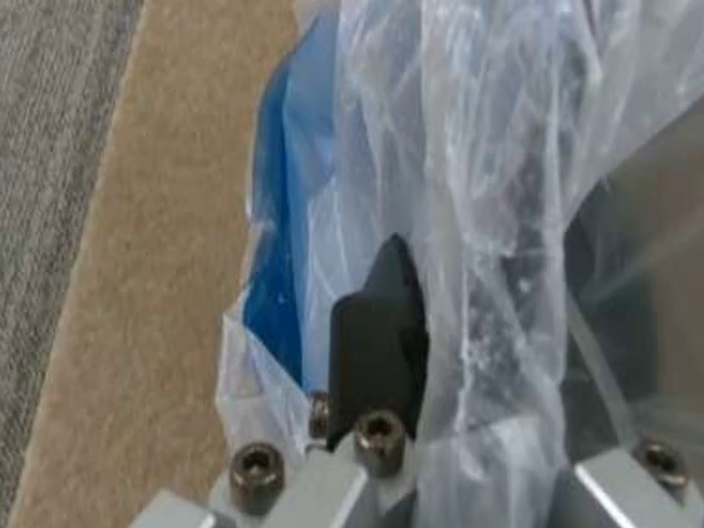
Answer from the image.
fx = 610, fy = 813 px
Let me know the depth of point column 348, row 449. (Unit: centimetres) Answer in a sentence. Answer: The camera is 10.0 centimeters from point column 348, row 449.
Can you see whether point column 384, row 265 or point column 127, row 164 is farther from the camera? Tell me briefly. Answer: Farther: point column 127, row 164
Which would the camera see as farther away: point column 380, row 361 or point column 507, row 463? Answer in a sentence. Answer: Point column 380, row 361 sits farther back.
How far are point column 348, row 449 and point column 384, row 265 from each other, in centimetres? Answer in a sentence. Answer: I get 4.7 centimeters.
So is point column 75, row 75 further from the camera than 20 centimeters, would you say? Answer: yes
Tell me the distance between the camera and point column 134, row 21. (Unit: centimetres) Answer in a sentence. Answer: Point column 134, row 21 sits about 48.9 centimeters away.
